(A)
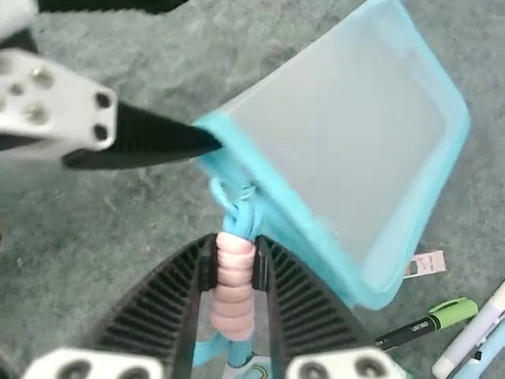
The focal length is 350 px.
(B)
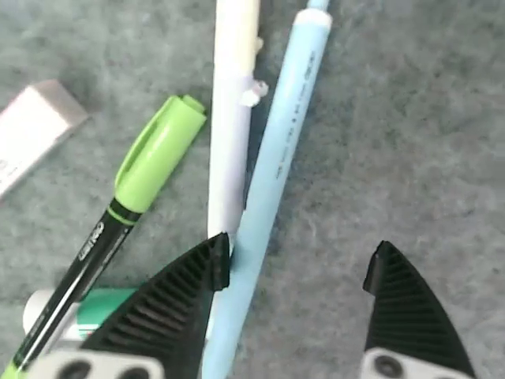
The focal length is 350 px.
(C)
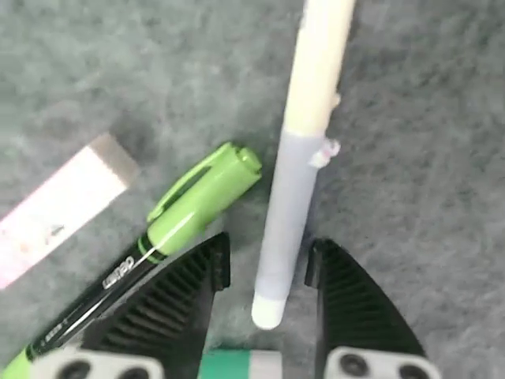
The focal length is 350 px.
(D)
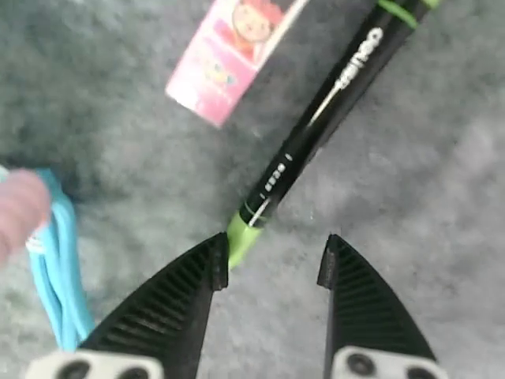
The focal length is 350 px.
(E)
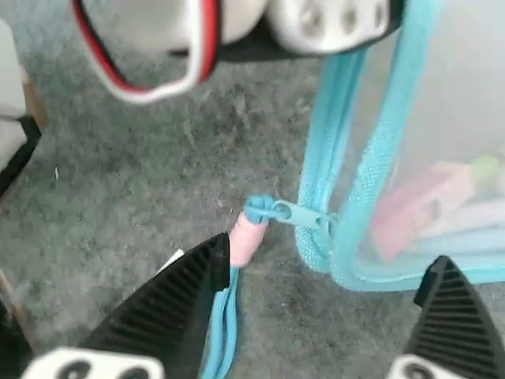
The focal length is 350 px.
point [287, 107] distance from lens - 19.4 cm.
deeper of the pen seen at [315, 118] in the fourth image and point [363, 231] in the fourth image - Point [363, 231] in the fourth image.
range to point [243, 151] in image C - 10.4 cm.
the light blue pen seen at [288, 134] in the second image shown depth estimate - 10.9 cm.
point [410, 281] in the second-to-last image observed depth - 13.6 cm.
